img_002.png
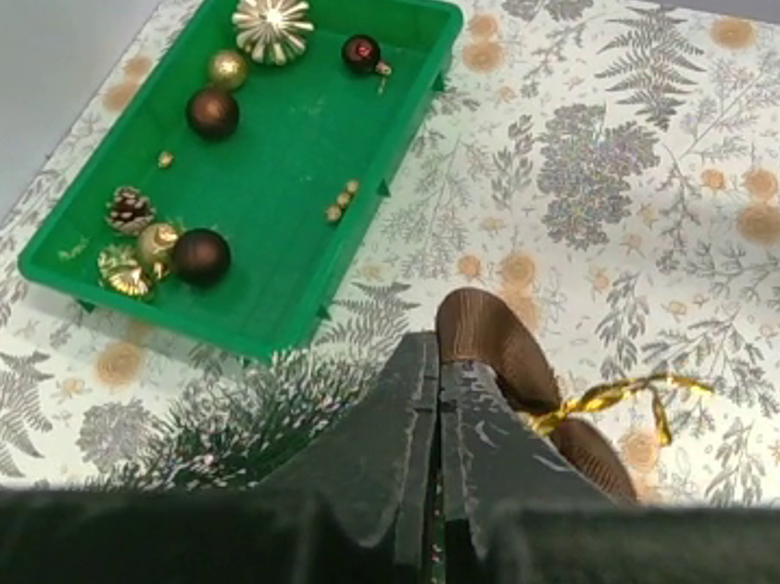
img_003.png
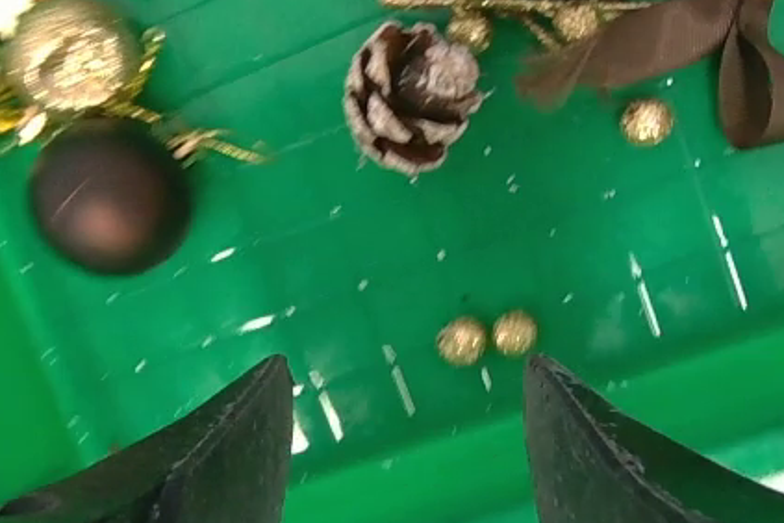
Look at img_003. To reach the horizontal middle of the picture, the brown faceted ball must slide right.
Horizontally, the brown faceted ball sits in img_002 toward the left.
